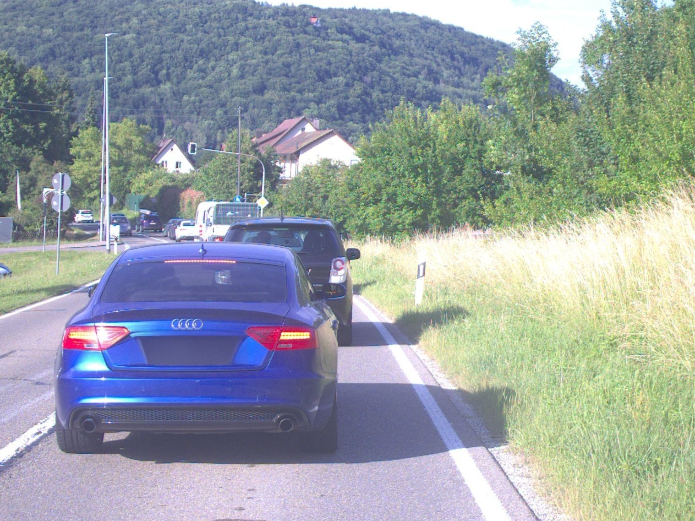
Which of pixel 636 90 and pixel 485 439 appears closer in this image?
pixel 485 439

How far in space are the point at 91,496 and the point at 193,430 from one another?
68 cm

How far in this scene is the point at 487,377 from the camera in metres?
14.7

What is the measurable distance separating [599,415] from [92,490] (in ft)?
11.9

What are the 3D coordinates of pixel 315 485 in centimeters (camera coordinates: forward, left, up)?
(917, 19, -131)

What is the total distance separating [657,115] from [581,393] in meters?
20.7

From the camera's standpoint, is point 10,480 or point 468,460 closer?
point 10,480

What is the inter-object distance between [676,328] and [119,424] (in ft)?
23.9

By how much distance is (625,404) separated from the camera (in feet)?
37.5

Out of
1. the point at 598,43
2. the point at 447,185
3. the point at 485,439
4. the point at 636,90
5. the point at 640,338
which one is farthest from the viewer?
the point at 447,185

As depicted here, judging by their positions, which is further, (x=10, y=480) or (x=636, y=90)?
(x=636, y=90)

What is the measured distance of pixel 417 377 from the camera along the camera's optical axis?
51.8ft

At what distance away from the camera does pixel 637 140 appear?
103ft

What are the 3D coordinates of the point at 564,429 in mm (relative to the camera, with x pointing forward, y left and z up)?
(10549, -1462, -1130)

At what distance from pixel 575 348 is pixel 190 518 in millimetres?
9196

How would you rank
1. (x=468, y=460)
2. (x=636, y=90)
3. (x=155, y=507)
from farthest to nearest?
(x=636, y=90), (x=468, y=460), (x=155, y=507)

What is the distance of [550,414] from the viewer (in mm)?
11438

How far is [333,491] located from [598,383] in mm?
4102

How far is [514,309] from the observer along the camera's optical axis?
75.3 ft

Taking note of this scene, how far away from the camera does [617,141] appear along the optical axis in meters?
33.3

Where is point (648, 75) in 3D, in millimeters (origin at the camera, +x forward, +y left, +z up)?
(32981, -6337, 3885)

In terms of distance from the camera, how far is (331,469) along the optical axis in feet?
32.5

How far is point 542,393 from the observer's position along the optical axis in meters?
12.7
